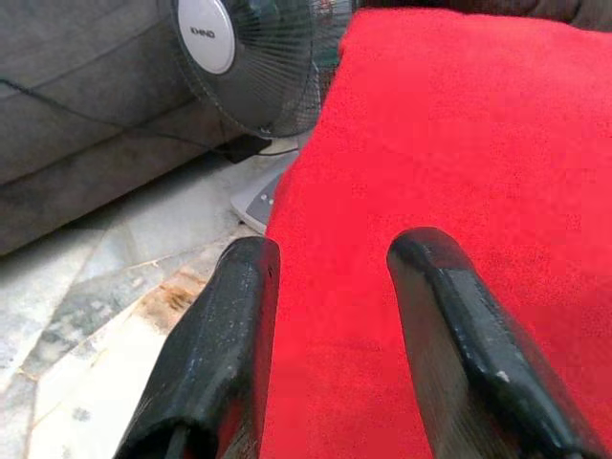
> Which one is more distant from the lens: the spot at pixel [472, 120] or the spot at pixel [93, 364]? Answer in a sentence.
The spot at pixel [93, 364] is further.
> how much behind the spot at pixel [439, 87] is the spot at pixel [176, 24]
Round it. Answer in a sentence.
That's about 0.23 m.
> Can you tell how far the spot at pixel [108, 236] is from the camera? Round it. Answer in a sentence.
The spot at pixel [108, 236] sits about 0.79 m away.
